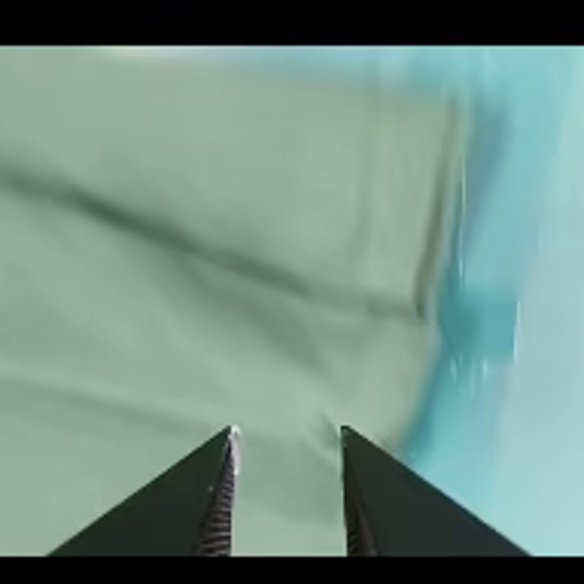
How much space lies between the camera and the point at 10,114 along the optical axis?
0.25 m

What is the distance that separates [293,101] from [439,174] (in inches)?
2.18

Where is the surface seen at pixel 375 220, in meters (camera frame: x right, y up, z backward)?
(0.029, 0.025, -0.248)

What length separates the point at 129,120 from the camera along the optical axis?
0.25 metres

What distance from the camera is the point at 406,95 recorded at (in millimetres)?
239

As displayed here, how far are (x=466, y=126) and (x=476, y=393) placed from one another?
0.309 ft

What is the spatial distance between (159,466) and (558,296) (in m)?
0.16

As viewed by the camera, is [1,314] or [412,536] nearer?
[412,536]

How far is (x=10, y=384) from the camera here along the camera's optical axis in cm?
27.7

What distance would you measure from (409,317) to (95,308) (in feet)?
0.39

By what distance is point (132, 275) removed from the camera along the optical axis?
0.26 metres

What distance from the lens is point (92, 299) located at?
0.870ft

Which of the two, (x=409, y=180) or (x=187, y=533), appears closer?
(x=187, y=533)

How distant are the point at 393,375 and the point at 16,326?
0.487 feet

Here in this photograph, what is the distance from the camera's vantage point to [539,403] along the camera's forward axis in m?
0.26

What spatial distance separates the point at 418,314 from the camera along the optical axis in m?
0.25

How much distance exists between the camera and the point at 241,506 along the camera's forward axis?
0.28 meters

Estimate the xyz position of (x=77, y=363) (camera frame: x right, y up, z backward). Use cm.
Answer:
(-8.5, -2.8, -27.2)

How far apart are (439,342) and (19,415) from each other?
6.72 inches

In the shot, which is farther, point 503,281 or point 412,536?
point 503,281

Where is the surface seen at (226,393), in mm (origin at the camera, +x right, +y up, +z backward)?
(-25, -39, -267)
